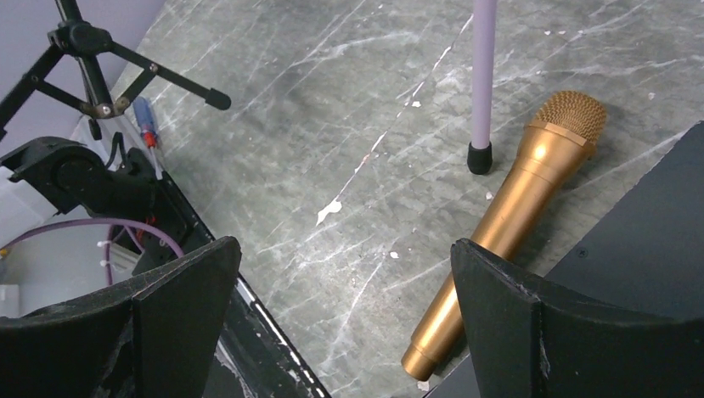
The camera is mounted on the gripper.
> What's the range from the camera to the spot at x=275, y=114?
About 43.6 cm
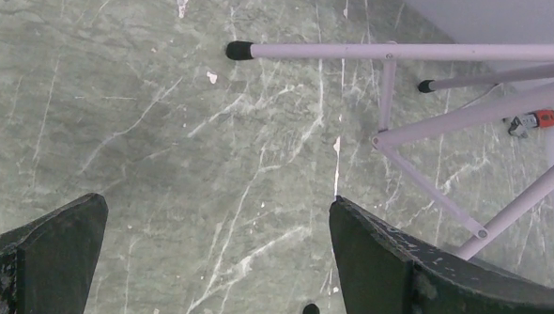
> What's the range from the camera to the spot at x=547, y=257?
About 80.0 cm
